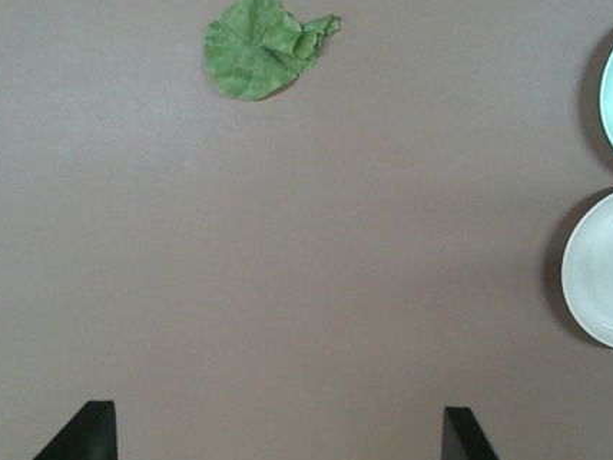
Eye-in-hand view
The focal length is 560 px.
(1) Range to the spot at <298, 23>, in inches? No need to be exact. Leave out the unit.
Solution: 23
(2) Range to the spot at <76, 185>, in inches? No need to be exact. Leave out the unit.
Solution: 26
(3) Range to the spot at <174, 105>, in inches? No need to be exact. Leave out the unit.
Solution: 25
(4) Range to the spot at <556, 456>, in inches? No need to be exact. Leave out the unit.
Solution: 27
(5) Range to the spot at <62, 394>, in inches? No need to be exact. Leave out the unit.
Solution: 27
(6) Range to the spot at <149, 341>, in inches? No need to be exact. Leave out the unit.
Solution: 27
